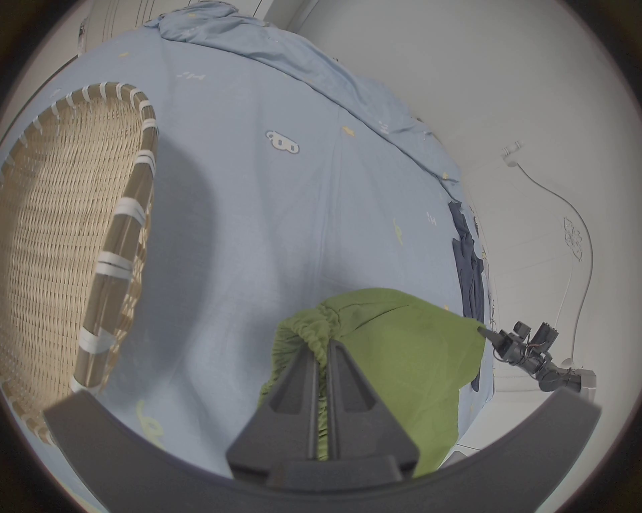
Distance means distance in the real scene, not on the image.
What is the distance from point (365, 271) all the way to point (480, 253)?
93.7 centimetres

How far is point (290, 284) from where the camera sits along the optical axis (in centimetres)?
16.4

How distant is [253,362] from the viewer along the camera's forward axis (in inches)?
4.97

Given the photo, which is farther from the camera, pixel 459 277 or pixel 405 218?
pixel 459 277

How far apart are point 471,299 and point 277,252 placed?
0.600 m

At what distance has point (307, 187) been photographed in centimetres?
21.0

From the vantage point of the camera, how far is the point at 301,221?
19.1 cm

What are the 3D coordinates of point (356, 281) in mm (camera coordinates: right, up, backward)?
(43, -30, -209)

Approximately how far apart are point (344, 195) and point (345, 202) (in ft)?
0.042

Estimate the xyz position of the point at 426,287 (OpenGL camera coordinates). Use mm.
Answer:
(205, -59, -304)

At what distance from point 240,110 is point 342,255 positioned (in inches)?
9.95

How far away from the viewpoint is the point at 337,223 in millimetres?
219

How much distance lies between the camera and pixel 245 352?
0.411 ft

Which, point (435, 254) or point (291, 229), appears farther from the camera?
point (435, 254)

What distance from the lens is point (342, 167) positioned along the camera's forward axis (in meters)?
0.262

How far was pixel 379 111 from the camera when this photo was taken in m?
0.390

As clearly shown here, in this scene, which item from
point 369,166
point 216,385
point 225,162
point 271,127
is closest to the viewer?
point 216,385

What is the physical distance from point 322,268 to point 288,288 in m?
0.045

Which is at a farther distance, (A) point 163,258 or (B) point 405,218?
(B) point 405,218

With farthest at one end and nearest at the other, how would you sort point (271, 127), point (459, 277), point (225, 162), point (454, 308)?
point (459, 277) > point (454, 308) > point (271, 127) > point (225, 162)

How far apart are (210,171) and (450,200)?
81.9cm

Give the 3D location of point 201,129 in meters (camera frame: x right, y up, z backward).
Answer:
(-0.144, 0.152, -0.151)

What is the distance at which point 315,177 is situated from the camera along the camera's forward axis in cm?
22.3
